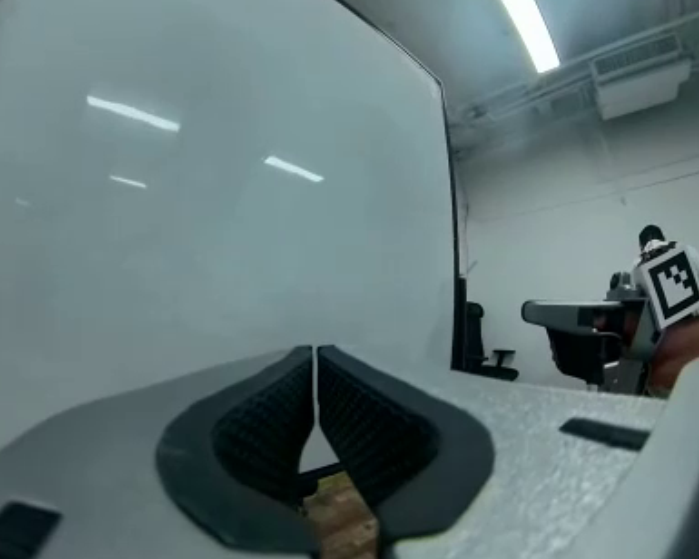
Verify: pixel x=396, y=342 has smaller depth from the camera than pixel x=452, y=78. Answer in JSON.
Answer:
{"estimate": true}
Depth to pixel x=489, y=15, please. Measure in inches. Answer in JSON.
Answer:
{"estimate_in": 63.7}
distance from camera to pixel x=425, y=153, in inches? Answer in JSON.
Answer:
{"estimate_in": 23.4}
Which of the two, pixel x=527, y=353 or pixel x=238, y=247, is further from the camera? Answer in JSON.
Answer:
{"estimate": "pixel x=527, y=353"}
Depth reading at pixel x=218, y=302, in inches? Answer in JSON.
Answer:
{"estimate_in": 11.1}
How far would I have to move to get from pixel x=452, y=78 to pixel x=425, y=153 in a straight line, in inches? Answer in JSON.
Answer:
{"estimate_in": 106.6}
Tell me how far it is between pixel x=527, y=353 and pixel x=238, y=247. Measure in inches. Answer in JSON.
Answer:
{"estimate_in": 138.4}
